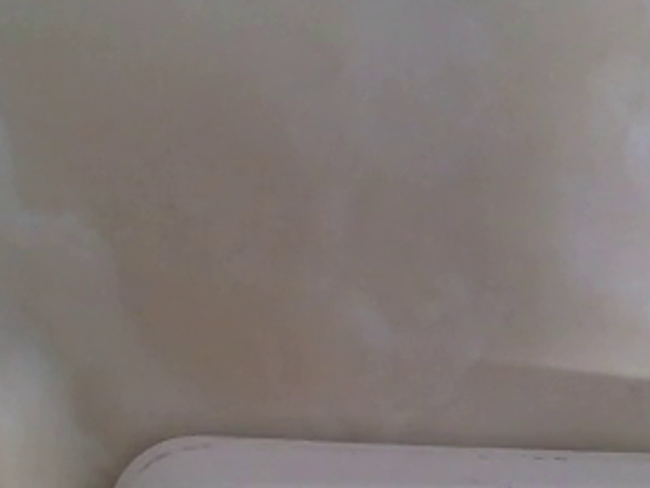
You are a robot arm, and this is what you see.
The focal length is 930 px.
**Question:** i need the depth for point <121, 74>
**Answer:** 3.6 inches

**Question:** Work out how far point <422, 482> is from the camera's viewpoint.
**Answer:** 3.7 inches

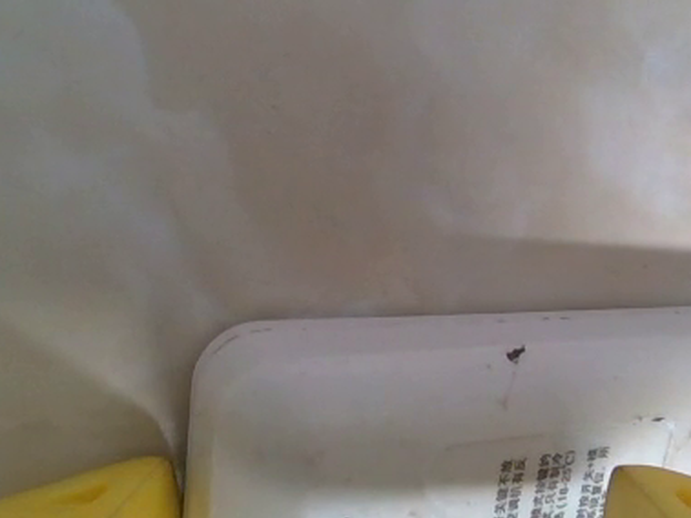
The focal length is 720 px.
**Question:** i need the depth for point <110, 115>
**Answer:** 3.2 inches

**Question:** Work out how far point <670, 194> is from the camera's viewpoint.
**Answer:** 4.6 inches

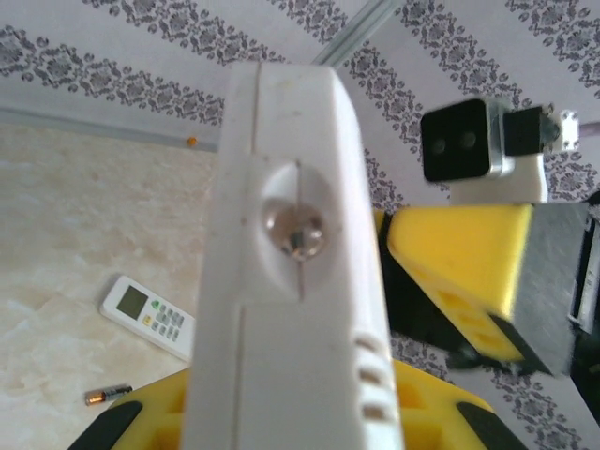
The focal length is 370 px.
**Question:** i need the depth for point <135, 185>
**Answer:** 22.5 inches

**Question:** Work out how far point <509, 335> is from the camera's viewpoint.
**Answer:** 4.3 inches

